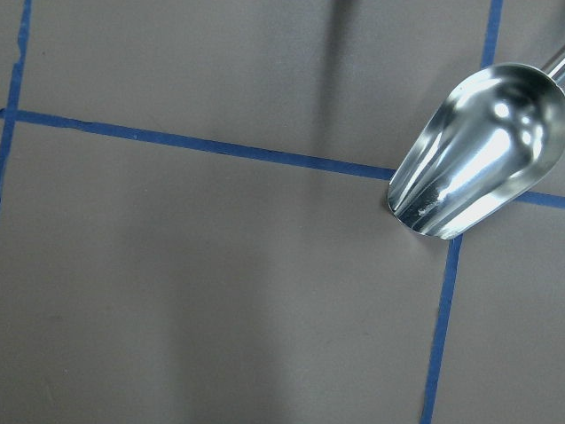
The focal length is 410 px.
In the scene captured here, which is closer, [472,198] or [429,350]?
[472,198]

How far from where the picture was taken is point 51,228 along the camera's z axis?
0.362m

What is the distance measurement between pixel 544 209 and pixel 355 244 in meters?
0.163

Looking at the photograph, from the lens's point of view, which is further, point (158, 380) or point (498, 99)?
point (158, 380)

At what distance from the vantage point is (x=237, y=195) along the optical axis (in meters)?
0.356

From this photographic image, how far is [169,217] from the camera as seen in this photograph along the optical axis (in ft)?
1.176

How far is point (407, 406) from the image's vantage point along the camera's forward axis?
13.93 inches

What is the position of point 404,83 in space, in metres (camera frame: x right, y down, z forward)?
(0.105, -0.110, 0.351)

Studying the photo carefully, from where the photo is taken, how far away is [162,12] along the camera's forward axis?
0.356 metres

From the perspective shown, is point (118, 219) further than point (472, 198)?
Yes

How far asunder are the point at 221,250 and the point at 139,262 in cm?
7.3

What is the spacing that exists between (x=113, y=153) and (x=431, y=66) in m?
0.285

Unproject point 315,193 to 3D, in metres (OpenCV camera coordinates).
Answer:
(0.028, -0.016, 0.354)

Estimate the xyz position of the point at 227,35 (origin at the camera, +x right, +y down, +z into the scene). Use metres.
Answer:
(-0.048, -0.153, 0.355)

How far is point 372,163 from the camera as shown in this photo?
13.87 inches

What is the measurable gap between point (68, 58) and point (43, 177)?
0.107 m

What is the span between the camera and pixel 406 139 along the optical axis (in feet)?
1.152

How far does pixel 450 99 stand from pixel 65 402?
1.353 ft

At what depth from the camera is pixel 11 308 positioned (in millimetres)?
363

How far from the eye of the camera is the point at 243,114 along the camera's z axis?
1.165ft

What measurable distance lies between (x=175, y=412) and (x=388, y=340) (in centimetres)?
19.7
